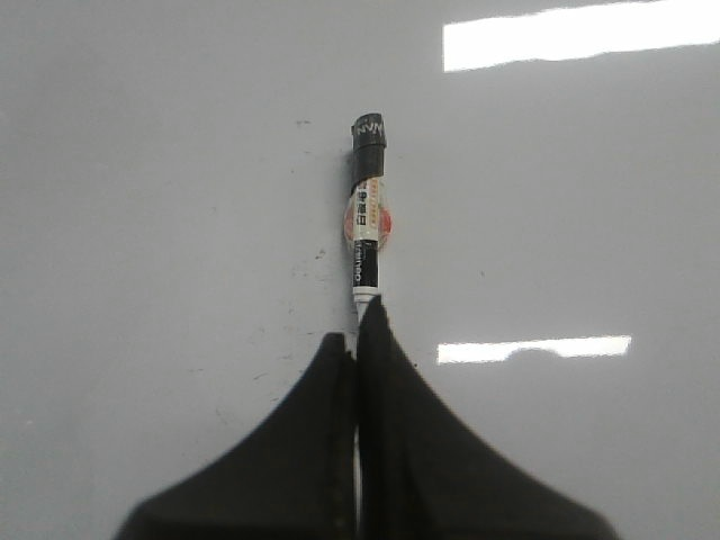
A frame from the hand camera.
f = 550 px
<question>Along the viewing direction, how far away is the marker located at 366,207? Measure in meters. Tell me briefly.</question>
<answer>The depth is 0.329 meters.</answer>
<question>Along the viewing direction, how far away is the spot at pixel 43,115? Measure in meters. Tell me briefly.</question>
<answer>The depth is 0.388 meters.</answer>
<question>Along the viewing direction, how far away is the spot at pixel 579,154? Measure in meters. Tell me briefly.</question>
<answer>The depth is 0.355 meters.</answer>
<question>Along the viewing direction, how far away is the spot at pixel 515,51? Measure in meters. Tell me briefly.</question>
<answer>The depth is 0.375 meters.</answer>
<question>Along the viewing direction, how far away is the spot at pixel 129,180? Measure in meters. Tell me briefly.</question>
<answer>The depth is 0.371 meters.</answer>
